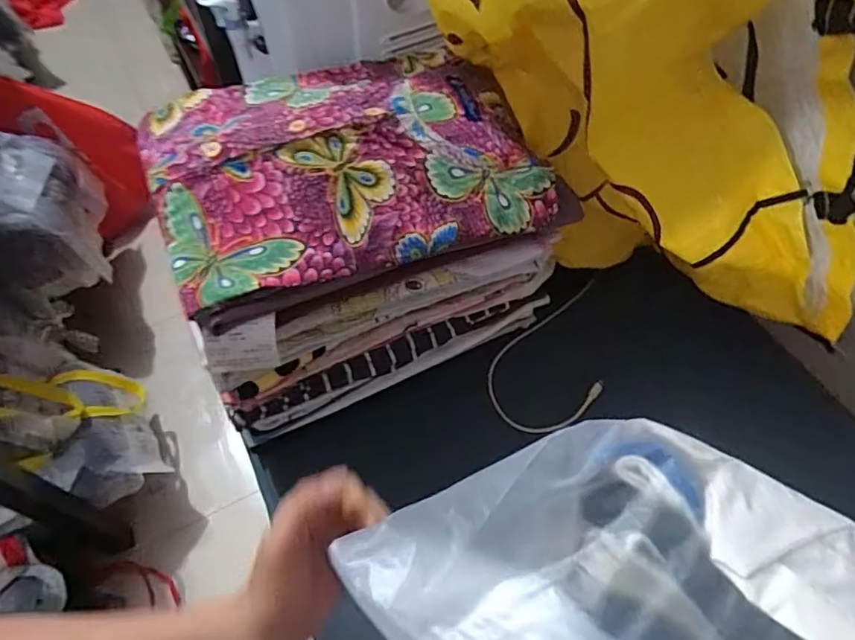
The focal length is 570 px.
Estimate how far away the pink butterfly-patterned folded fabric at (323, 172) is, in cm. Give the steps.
Endpoints: (161, 232), (516, 122)
Actual size ≈ 33.9 cm
Size in pixels = √((516 - 161)² + (232 - 122)²) = 372 px
Depth = focal length · actual size / size in pixels = 570 · 33.9 / 372 = 51.9 cm
